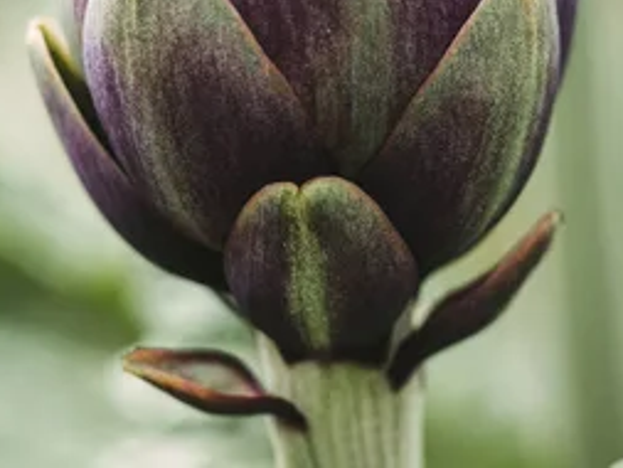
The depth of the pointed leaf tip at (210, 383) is 16.2 in.
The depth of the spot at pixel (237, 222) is 15.1 in.
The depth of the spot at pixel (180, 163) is 15.0 in.
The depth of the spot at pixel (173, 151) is 15.0 in.
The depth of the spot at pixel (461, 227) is 15.3 in.
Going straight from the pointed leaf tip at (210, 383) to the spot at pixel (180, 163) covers 1.8 in.
